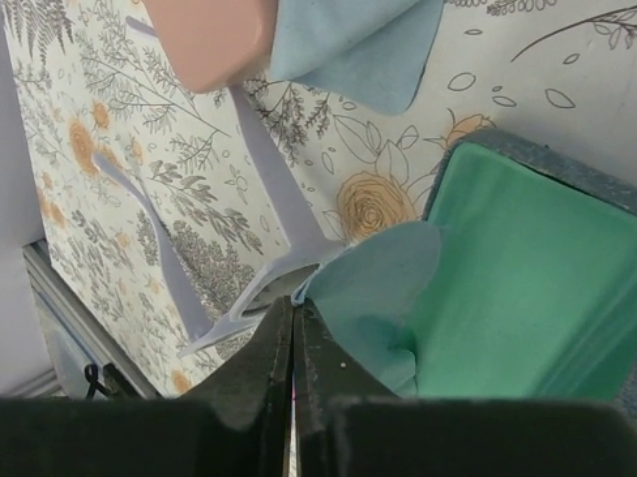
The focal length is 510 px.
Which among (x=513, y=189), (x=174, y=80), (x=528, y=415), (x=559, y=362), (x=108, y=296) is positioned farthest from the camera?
(x=108, y=296)

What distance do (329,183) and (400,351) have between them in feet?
0.263

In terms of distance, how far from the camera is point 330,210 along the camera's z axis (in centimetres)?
23.1

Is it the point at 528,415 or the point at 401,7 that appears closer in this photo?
the point at 528,415

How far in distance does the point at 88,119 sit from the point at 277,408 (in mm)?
353

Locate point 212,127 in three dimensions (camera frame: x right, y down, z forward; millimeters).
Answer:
(-56, -59, 267)

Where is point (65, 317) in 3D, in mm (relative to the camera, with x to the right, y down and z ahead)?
(-322, 101, 634)

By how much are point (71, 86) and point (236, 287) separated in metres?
0.198

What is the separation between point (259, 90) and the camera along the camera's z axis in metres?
0.233

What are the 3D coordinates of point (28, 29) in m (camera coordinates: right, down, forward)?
(-0.221, -0.159, 0.378)

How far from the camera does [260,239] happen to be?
277 millimetres

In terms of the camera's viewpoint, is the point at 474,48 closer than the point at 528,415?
No

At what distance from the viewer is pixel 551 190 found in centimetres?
14.7

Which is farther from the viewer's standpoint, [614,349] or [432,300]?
[432,300]

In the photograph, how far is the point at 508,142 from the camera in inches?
6.14

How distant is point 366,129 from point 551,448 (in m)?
0.178

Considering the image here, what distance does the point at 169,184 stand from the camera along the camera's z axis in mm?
322

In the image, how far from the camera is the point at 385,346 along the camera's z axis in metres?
0.217

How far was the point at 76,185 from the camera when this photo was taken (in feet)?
1.422

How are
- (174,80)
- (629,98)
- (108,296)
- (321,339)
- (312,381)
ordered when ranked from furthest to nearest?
(108,296), (174,80), (629,98), (321,339), (312,381)

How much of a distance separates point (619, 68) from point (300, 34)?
0.096 meters

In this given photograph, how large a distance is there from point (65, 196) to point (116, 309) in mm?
117

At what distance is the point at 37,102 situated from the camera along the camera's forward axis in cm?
42.1
